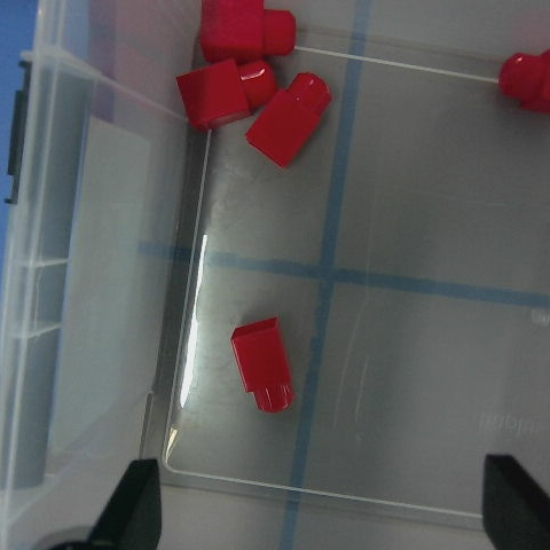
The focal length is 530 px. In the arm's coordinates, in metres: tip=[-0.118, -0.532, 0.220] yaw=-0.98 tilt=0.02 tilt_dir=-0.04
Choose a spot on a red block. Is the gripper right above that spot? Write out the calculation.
Red block: pixel (257, 343)
Where the gripper would land: (294, 329)
Error right in the image: about -0.025 m
Error up in the image: about -0.001 m
Image right, in the arm's axes = (cos(yaw), sin(yaw)) = (cos(-0.98), sin(-0.98)) = (0.557, -0.830)
Image up, in the arm's axes = (-sin(yaw), cos(yaw)) = (0.830, 0.557)
Move = error right * image right + error up * image up = -0.025 * (0.557, -0.830) + (-0.001) * (0.830, 0.557) = (-0.015, 0.020) m
Target = tip + move = (-0.118, -0.532) + (-0.015, 0.020) = (-0.133, -0.512) m
Distance to move = sqrt((-0.015)^2 + 0.020^2) = 0.025 m
Lined up (within 0.02 m)? 0.025 >= 0.02, so no
